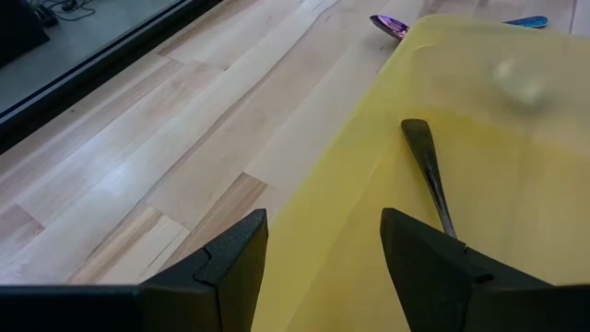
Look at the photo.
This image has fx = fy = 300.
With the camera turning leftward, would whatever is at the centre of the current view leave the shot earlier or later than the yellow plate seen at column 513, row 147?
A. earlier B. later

B

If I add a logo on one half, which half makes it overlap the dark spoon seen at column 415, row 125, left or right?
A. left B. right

B

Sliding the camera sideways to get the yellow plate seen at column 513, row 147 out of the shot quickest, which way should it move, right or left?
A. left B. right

A

